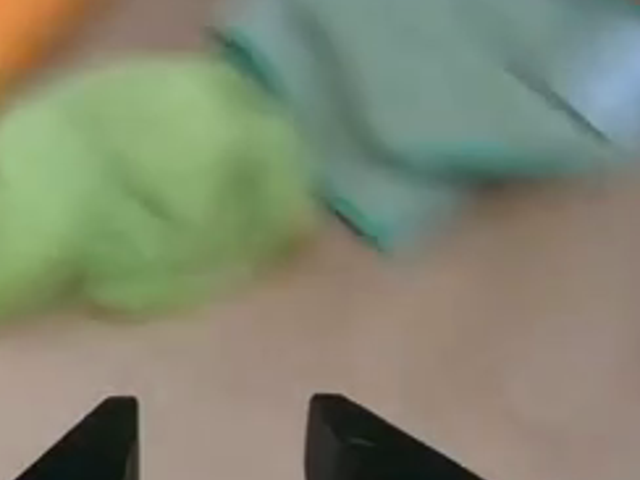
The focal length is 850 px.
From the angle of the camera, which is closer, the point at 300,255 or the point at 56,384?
the point at 56,384

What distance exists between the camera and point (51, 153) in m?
0.356

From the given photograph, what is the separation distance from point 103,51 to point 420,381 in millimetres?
262

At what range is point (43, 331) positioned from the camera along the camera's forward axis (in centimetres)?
35.4

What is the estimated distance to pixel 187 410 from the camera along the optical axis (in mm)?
332

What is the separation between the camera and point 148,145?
0.365m

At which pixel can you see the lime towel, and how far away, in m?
[127, 198], 0.361 m

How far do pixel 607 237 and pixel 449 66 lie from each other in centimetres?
9.6

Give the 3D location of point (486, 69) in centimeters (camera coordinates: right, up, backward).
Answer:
(6.5, 6.9, -37.7)

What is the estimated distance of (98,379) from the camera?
1.116 feet

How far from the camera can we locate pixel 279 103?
1.319 feet

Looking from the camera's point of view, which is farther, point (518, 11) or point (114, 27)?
point (114, 27)

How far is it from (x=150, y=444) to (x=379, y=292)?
0.115m

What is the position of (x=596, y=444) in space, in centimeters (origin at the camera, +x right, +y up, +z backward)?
(9.6, -7.4, -32.6)

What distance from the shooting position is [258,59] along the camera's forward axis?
40.9 centimetres

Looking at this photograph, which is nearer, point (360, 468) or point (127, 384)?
point (360, 468)

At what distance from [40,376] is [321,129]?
170mm

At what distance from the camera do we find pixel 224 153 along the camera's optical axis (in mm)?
372
